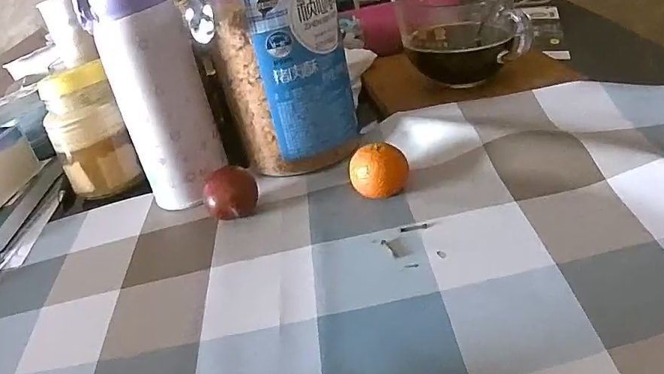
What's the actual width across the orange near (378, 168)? 38 mm wide.
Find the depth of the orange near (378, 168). Somewhere near 350 mm.
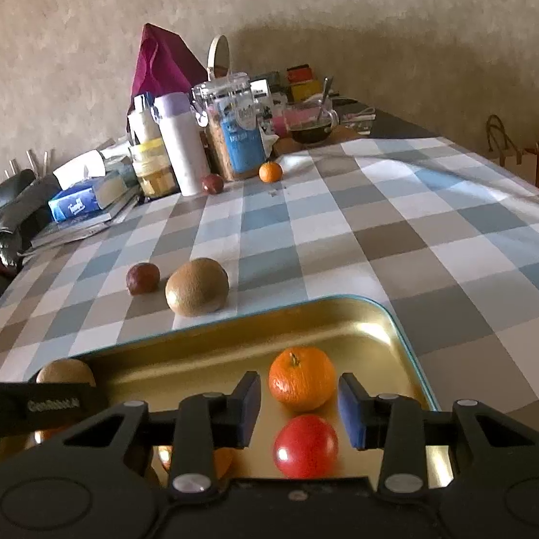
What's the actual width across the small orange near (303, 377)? 40 mm wide.
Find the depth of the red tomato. Somewhere near 149 mm.
